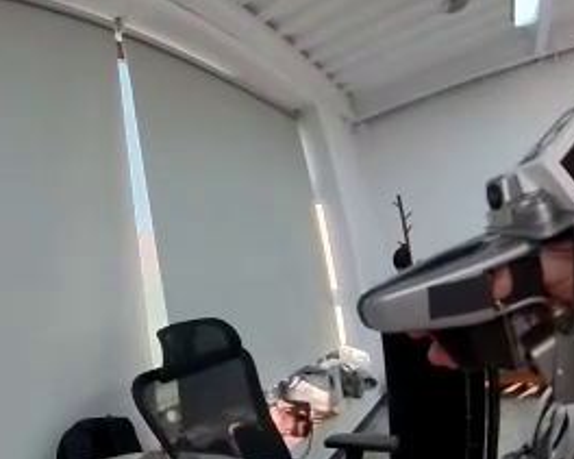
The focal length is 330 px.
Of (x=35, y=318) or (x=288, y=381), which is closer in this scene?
(x=35, y=318)

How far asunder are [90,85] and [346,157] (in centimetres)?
257.4

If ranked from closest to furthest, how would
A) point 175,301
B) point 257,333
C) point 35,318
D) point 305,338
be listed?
point 35,318 < point 175,301 < point 257,333 < point 305,338

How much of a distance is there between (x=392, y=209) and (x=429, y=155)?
0.705 metres

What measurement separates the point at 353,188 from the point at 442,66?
1749 millimetres

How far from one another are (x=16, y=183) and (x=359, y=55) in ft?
10.252

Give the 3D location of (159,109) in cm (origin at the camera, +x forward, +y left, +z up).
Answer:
(163.0, 62.8, 65.4)

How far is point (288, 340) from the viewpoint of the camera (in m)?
2.101

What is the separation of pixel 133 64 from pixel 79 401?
5.432 ft

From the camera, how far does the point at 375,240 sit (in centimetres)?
350.4

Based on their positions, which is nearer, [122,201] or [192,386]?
[192,386]

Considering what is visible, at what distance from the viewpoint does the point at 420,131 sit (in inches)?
148.44

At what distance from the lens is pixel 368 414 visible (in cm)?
231.6

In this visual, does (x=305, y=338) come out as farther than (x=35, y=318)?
Yes

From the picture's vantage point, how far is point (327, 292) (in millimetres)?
2764

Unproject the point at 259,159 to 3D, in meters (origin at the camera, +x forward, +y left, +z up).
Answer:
(2.362, 0.178, 0.492)

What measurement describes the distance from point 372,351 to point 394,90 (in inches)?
109.31

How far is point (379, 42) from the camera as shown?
9.798 ft

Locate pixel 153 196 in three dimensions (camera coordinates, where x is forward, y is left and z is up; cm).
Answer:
(142.7, 59.7, 16.6)

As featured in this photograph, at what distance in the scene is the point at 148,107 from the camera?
1567 millimetres

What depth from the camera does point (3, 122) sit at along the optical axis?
0.895 meters

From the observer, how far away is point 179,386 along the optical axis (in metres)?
0.973

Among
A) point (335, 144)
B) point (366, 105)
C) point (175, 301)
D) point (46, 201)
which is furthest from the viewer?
point (366, 105)
